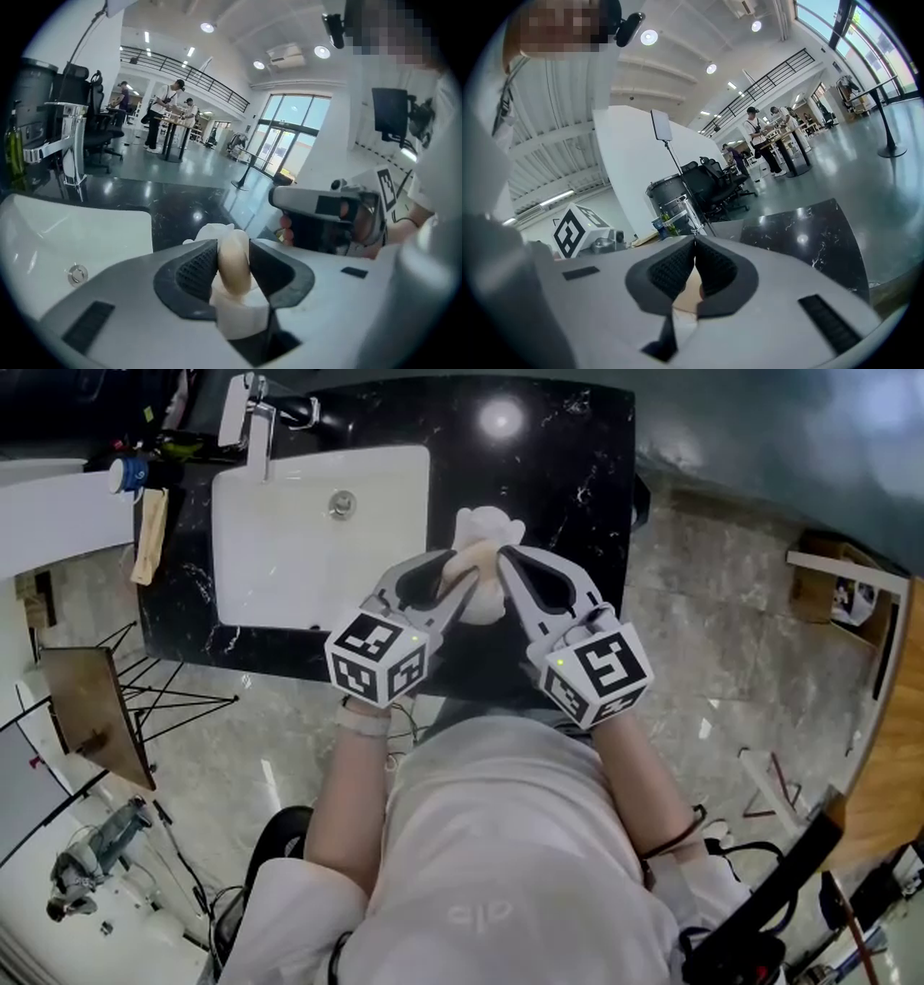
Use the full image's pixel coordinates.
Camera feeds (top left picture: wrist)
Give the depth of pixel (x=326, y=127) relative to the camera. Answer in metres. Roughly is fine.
2.75
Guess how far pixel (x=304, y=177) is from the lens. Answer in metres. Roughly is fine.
3.32
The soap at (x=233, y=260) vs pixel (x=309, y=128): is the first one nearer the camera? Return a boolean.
True
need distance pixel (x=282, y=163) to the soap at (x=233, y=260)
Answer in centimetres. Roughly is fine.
487
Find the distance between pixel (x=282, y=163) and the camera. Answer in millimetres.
4334
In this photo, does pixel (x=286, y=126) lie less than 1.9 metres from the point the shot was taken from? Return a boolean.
False
